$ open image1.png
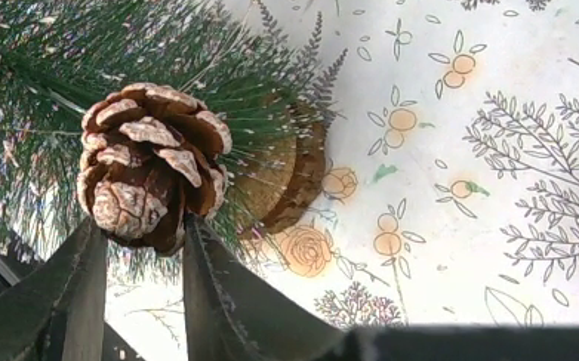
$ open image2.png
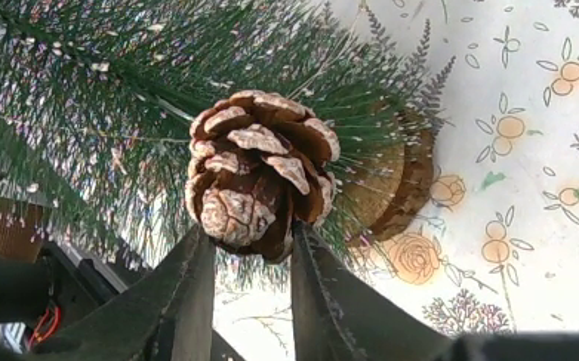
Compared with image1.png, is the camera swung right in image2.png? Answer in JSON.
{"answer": "no"}
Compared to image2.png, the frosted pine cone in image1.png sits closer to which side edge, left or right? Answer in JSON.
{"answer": "left"}
